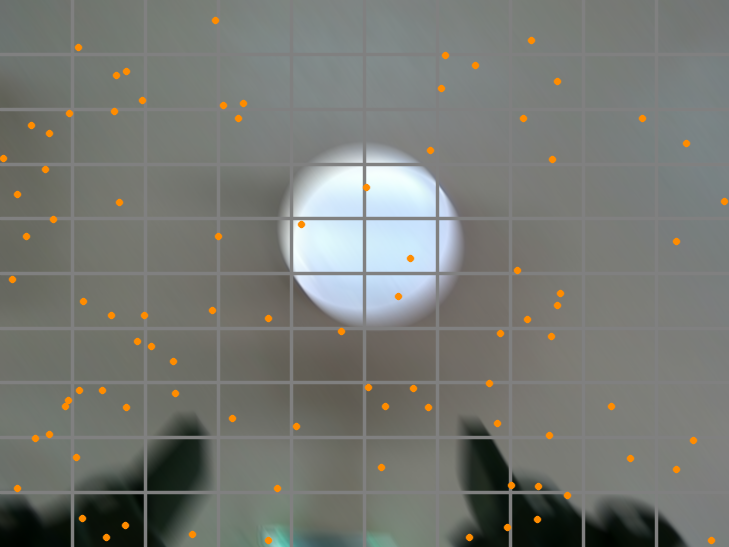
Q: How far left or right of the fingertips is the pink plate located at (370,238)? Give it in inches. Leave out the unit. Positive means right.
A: +0.7
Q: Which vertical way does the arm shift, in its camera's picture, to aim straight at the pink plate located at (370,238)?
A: up
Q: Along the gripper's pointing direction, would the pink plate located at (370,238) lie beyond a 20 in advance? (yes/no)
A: no
